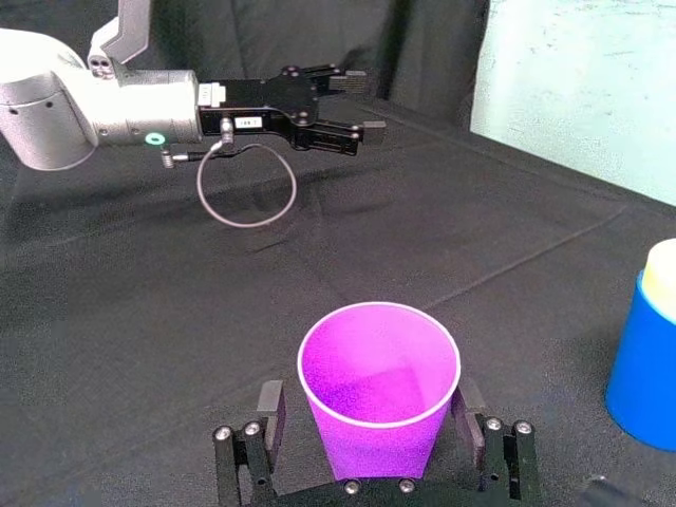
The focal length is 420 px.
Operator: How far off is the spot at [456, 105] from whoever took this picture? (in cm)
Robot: 80.5 cm.
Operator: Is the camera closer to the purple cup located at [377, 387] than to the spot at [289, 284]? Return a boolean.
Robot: True
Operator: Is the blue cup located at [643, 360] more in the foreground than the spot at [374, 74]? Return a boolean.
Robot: True
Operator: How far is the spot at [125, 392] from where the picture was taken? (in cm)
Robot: 25.4 cm.
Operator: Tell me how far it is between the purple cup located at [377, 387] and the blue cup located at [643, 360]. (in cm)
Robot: 12.5 cm.
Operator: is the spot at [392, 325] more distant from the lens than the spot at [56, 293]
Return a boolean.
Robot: False
